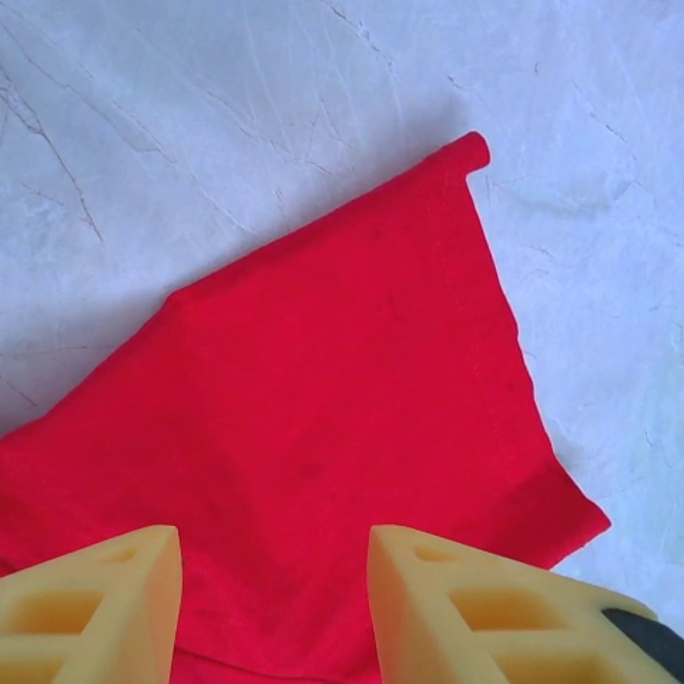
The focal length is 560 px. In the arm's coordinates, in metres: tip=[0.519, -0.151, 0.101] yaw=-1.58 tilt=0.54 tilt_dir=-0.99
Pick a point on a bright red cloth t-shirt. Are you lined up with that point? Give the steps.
Bright red cloth t-shirt: at (327, 391)
Going straight down, the gripper lands at: (154, 428)
Gap right in the image ≈ 0.056 m
Gap up in the image ≈ 0.005 m
Image right, in the arm's axes = (cos(yaw), sin(yaw)) = (cos(-1.58), sin(-1.58)) = (-0.009, -1.000)
Image up, in the arm's axes = (-sin(yaw), cos(yaw)) = (1.000, -0.009)
Move = gap right × image right + gap up × image up = 0.056 × (-0.009, -1.000) + 0.005 × (1.000, -0.009) = (0.004, -0.056) m
Target = tip + move = (0.519, -0.151) + (0.004, -0.056) = (0.523, -0.207) m
Length of the move = √(0.004² + (-0.056)²) = 0.056 m
Lined up (within 0.02 m)? 0.056 ≥ 0.02, so no
